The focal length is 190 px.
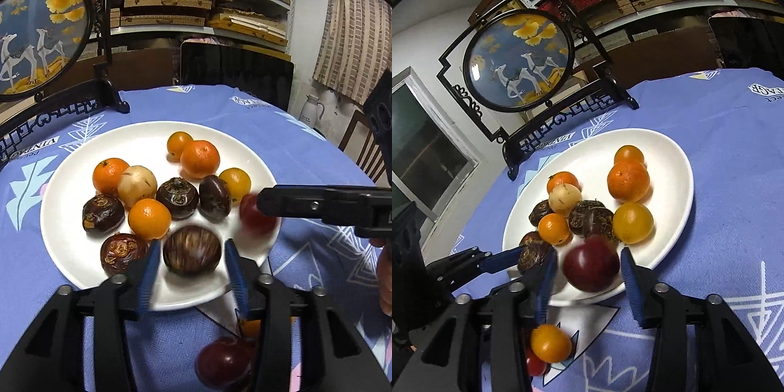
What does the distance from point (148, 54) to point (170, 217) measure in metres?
1.136

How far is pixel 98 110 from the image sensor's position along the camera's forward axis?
1.358 feet

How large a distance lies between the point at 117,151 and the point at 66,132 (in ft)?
0.707

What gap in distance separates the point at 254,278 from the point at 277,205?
0.165ft

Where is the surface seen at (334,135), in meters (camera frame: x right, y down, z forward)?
(1.094, -0.480, 1.106)

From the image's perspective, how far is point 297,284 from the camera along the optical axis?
0.146m

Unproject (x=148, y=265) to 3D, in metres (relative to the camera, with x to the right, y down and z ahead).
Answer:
(-0.025, 0.036, 0.090)

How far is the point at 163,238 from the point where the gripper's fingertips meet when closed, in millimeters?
40

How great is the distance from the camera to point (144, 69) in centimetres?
90.1

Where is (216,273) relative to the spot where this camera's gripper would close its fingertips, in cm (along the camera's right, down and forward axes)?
(2.0, 2.7, 1.3)

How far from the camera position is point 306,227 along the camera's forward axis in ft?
0.639

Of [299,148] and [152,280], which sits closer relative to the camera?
[152,280]

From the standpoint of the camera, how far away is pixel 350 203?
0.071 metres

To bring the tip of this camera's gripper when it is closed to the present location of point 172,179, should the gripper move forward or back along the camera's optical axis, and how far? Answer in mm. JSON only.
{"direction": "forward", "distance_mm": 48}

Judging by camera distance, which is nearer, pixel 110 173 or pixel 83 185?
pixel 110 173

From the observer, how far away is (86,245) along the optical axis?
14.8 centimetres

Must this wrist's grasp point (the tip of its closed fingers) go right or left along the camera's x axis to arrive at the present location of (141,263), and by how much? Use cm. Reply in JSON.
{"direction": "left", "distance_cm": 2.6}

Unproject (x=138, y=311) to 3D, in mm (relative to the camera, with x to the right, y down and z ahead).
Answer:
(-22, 46, 61)

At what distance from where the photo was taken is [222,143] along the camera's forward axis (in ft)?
0.838

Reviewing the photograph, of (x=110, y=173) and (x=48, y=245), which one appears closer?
(x=48, y=245)

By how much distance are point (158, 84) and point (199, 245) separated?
1180mm

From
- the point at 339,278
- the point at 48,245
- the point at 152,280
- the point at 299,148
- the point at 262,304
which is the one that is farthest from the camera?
the point at 299,148

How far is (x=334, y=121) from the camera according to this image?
3.499 feet

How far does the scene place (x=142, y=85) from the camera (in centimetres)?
96.8

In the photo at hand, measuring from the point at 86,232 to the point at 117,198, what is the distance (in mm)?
49

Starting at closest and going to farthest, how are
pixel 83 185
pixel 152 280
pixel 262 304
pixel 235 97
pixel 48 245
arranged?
pixel 262 304
pixel 152 280
pixel 48 245
pixel 83 185
pixel 235 97

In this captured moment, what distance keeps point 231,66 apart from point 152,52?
52.7 centimetres
